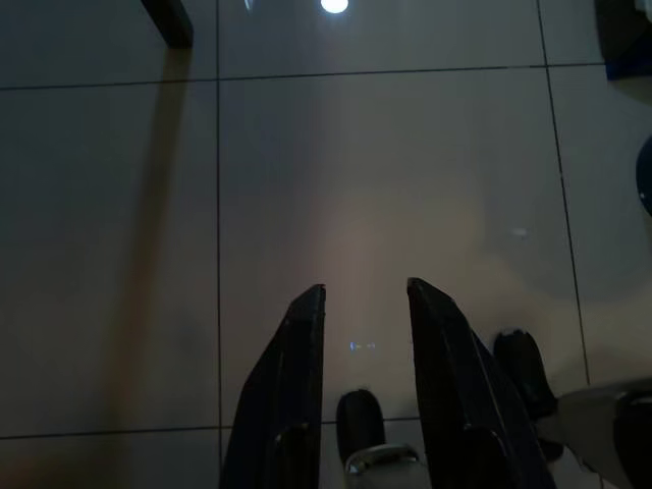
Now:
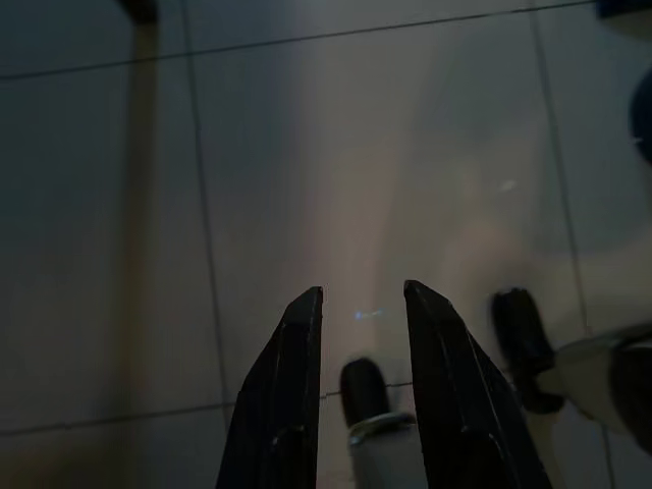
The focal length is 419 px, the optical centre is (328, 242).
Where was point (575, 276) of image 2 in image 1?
[578, 324]
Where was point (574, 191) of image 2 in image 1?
[580, 240]
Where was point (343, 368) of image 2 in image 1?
[341, 398]
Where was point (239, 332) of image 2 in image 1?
[240, 353]
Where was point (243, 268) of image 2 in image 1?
[251, 289]
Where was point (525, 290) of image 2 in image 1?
[528, 334]
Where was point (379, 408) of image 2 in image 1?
[377, 440]
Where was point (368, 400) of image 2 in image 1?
[366, 433]
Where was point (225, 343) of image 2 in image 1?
[225, 363]
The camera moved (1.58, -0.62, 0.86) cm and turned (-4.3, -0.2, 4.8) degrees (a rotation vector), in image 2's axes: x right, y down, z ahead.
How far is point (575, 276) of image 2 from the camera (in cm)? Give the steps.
Match in image 1: (578, 324)
Lens distortion: small
Corrected for the turn = (578, 324) rotated by (4.3, 0.2, -4.8) degrees = (582, 271)
Shift in x = 582 - 575 = 7 px, too small to triangulate
Depth: about 62.3 cm
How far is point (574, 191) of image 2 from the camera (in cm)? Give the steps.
Match in image 1: (580, 240)
Lens distortion: small
Corrected for the turn = (580, 240) rotated by (4.3, 0.2, -4.8) degrees = (581, 187)
Shift in x = 581 - 574 = 7 px, too small to triangulate
Depth: about 63.3 cm
